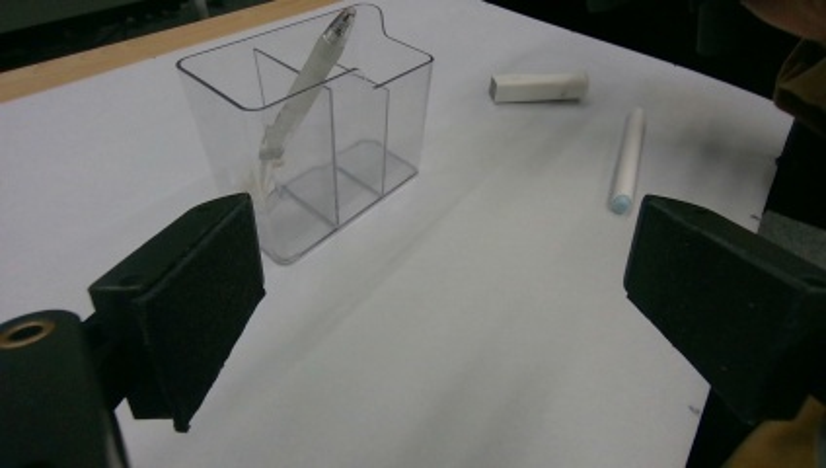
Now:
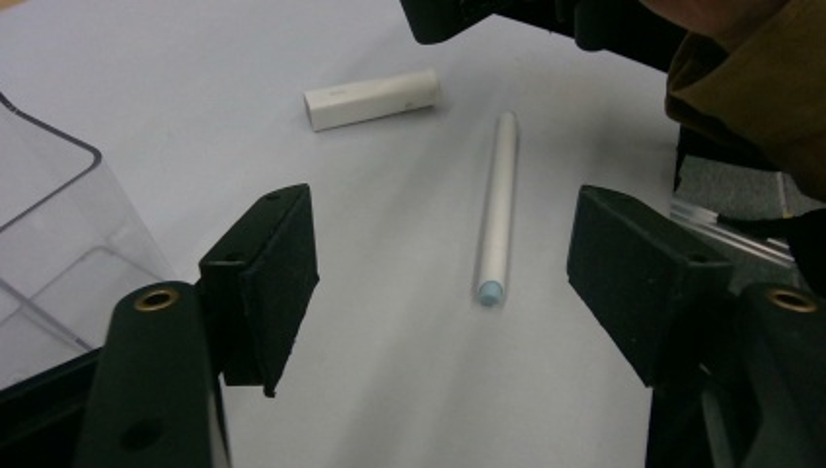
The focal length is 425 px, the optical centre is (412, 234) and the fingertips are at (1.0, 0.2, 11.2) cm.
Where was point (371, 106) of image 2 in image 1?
[537, 90]
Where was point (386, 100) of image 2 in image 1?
[549, 87]
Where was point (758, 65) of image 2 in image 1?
out of view
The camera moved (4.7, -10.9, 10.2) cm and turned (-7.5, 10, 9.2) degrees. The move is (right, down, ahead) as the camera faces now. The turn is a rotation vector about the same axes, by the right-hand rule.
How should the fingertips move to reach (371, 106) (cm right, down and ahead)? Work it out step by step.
In image 1: (537, 90)
Lens distortion: small
Corrected for the turn = (537, 90) rotated by (7.5, -10, -9.2) degrees = (435, 17)
Parallax in y = 17 - 106 = -89 px
Pixels from centre = 17 - 234 = -217 px
Depth = (focal length · move down - pixels from centre · move ahead) / parallax = (425 · (-10.9) - (-217) · 10.2) / (-89) = (-4632.5 - (-2213.4)) / (-89) = -2419.1 / (-89) = 27.2 cm
Right of the camera = (x - centre x) · depth / focal length = (371 - 412) · 27.2 / 425 = -2.6 cm
Down from the camera = (y - centre y) · depth / focal length = (106 - 234) · 27.2 / 425 = -8.2 cm
Offset = (right, down, depth) - fingertips = (-2.6, -8.2, 27.2) - (1.0, 0.2, 11.2) = (-3.6, -8.4, 16.0) cm
Between the fingers? no
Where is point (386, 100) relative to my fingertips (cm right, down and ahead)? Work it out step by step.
In image 1: (549, 87)
Lens distortion: small
Corrected for the turn = (549, 87) rotated by (7.5, -10, -9.2) degrees = (447, 13)
Parallax in y = 13 - 100 = -87 px
Pixels from centre = 13 - 234 = -221 px
Depth = (focal length · move down - pixels from centre · move ahead) / parallax = (425 · (-10.9) - (-221) · 10.2) / (-87) = (-4632.5 - (-2254.2)) / (-87) = -2378.3 / (-87) = 27.3 cm
Right of the camera = (x - centre x) · depth / focal length = (386 - 412) · 27.3 / 425 = -1.7 cm
Down from the camera = (y - centre y) · depth / focal length = (100 - 234) · 27.3 / 425 = -8.6 cm
Offset = (right, down, depth) - fingertips = (-1.7, -8.6, 27.3) - (1.0, 0.2, 11.2) = (-2.7, -8.8, 16.1) cm
Between the fingers? no
